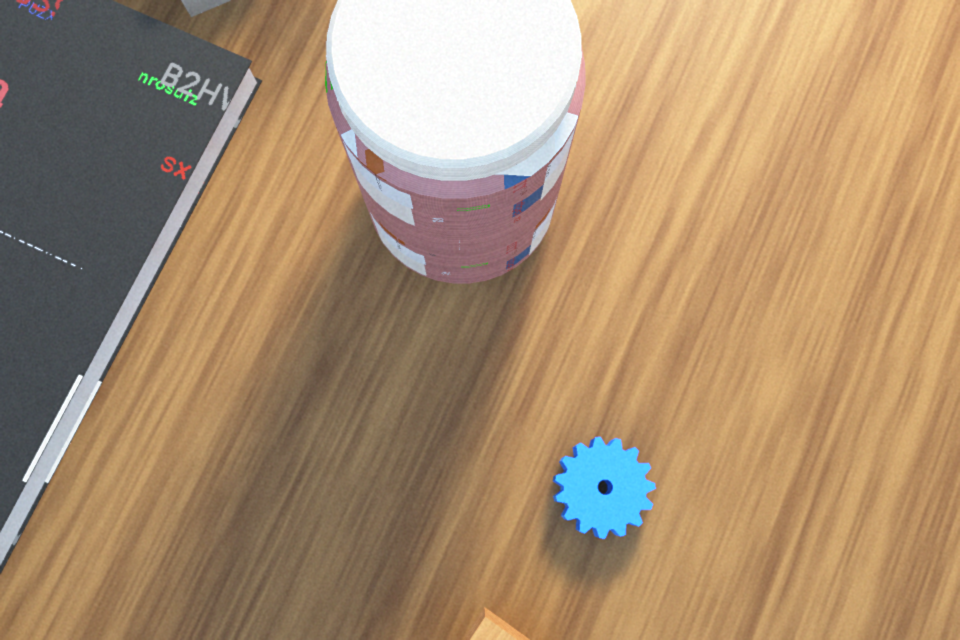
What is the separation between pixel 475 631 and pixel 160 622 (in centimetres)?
13.0

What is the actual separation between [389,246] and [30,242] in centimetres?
14.7

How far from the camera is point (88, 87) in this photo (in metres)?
0.399

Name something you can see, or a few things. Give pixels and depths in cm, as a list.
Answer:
- jar (457, 124): 26.8 cm

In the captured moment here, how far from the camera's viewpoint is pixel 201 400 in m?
0.395

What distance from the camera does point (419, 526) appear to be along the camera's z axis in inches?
15.19

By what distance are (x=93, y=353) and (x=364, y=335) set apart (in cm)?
10.9

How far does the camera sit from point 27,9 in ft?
1.331

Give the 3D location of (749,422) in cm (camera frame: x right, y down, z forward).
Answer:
(11.3, 4.3, 39.4)

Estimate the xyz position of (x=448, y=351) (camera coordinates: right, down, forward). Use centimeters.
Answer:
(-1.3, 1.3, 39.9)

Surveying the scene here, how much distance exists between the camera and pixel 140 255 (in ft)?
1.266

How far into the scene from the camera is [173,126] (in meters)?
0.396

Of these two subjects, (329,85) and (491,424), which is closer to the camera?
(329,85)

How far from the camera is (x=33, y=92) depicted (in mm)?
399

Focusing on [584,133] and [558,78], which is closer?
[558,78]

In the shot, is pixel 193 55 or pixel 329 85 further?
pixel 193 55

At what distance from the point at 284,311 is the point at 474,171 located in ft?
0.520

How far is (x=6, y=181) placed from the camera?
1.285 feet
